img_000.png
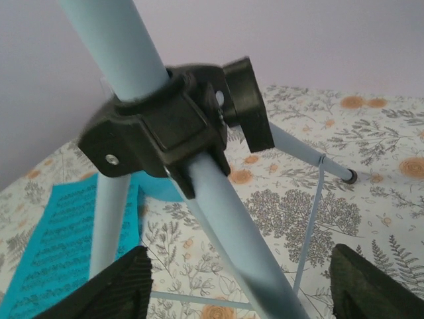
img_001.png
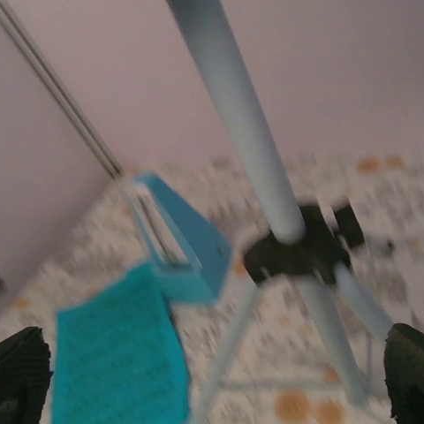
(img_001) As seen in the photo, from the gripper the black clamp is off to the right.
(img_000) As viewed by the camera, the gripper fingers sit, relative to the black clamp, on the right.
